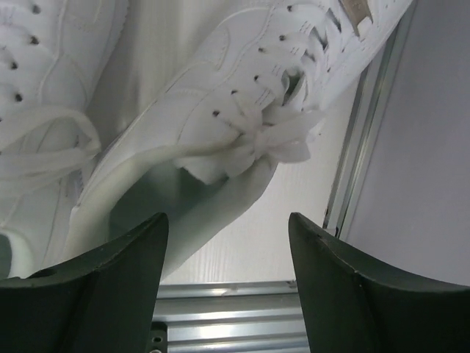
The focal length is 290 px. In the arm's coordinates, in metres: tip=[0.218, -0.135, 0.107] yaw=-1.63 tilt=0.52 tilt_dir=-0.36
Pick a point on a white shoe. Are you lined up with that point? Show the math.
White shoe: pixel (201, 154)
Going straight down, the gripper lands at: (226, 215)
Error right in the image ≈ -0.013 m
Error up in the image ≈ 0.039 m
Image right, in the arm's axes = (cos(yaw), sin(yaw)) = (cos(-1.63), sin(-1.63)) = (-0.059, -0.998)
Image up, in the arm's axes = (-sin(yaw), cos(yaw)) = (0.998, -0.059)
Move = error right × image right + error up × image up = -0.013 × (-0.059, -0.998) + 0.039 × (0.998, -0.059) = (0.040, 0.011) m
Target = tip + move = (0.218, -0.135) + (0.040, 0.011) = (0.258, -0.124) m
Length of the move = √(0.040² + 0.011²) = 0.041 m
Lined up (within 0.02 m)? 0.041 ≥ 0.02, so no
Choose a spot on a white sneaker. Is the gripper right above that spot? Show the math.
White sneaker: pixel (57, 43)
Going straight down, the gripper lands at: (226, 215)
Error right in the image ≈ -0.075 m
Error up in the image ≈ 0.082 m
Image right, in the arm's axes = (cos(yaw), sin(yaw)) = (cos(-1.63), sin(-1.63)) = (-0.059, -0.998)
Image up, in the arm's axes = (-sin(yaw), cos(yaw)) = (0.998, -0.059)
Move = error right × image right + error up × image up = -0.075 × (-0.059, -0.998) + 0.082 × (0.998, -0.059) = (0.086, 0.070) m
Target = tip + move = (0.218, -0.135) + (0.086, 0.070) = (0.304, -0.065) m
Length of the move = √(0.086² + 0.070²) = 0.111 m
Lined up (within 0.02 m)? 0.111 ≥ 0.02, so no
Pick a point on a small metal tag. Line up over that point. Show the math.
Small metal tag: pixel (358, 10)
Going straight down, the gripper lands at: (226, 215)
Error right in the image ≈ 0.068 m
Error up in the image ≈ 0.100 m
Image right, in the arm's axes = (cos(yaw), sin(yaw)) = (cos(-1.63), sin(-1.63)) = (-0.059, -0.998)
Image up, in the arm's axes = (-sin(yaw), cos(yaw)) = (0.998, -0.059)
Move = error right × image right + error up × image up = 0.068 × (-0.059, -0.998) + 0.100 × (0.998, -0.059) = (0.096, -0.074) m
Target = tip + move = (0.218, -0.135) + (0.096, -0.074) = (0.314, -0.209) m
Length of the move = √(0.096² + (-0.074)²) = 0.121 m
Lined up to begin with (within 0.02 m)? 0.121 ≥ 0.02, so no
